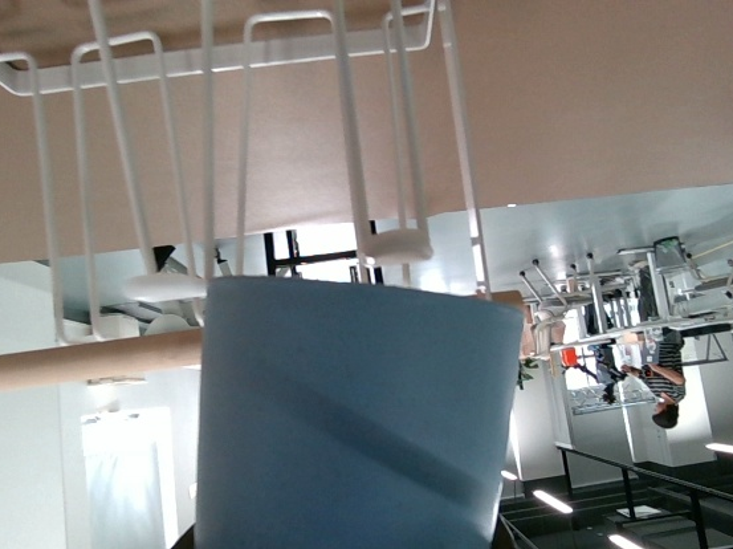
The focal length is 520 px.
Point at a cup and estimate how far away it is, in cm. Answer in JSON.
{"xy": [355, 450], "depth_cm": 9.3}
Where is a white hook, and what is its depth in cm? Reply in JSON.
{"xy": [396, 244], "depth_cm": 15.9}
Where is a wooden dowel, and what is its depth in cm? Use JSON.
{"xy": [76, 361], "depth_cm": 18.9}
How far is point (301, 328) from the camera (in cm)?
9.2
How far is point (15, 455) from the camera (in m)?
2.310
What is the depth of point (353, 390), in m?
0.092
